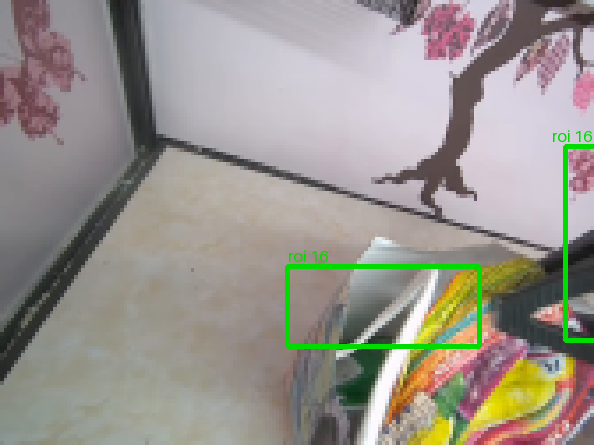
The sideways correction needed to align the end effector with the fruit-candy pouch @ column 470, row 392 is 6.6 cm right.
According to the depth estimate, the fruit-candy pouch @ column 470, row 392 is 15.6 cm from the camera.
